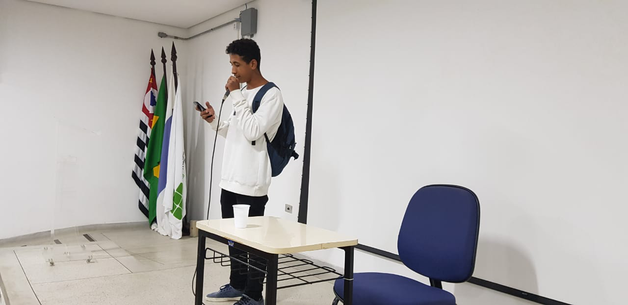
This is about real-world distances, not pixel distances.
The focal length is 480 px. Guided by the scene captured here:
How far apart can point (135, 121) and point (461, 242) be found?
4.40 meters

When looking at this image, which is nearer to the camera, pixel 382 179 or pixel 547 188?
pixel 547 188

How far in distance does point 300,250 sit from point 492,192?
4.17 ft

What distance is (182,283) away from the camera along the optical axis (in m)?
3.36

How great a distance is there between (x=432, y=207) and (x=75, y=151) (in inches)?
166

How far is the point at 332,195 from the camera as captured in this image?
3.58 metres

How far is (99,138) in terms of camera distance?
17.1 ft

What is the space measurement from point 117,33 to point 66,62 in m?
0.62

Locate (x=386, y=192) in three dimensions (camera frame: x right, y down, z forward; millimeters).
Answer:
(471, 262, 3105)

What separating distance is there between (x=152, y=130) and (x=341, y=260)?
9.11 ft

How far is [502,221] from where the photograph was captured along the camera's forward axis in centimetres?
246

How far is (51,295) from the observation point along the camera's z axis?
9.84ft

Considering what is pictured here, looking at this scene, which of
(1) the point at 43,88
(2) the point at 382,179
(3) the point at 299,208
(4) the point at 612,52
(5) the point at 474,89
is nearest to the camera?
(4) the point at 612,52

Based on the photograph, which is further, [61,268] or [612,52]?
[61,268]

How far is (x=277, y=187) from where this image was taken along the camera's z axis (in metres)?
4.23

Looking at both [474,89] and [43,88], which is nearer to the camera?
[474,89]

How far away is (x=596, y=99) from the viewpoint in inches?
83.7

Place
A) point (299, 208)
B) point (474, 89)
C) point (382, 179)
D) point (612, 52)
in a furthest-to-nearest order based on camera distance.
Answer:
point (299, 208), point (382, 179), point (474, 89), point (612, 52)

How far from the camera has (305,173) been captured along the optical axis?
3887 millimetres

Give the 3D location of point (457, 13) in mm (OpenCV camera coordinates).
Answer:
(815, -790, 2729)

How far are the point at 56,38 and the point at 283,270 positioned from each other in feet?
11.2

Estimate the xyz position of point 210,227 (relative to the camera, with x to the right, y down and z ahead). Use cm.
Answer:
(-43, 31, 201)

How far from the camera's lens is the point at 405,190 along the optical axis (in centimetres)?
298
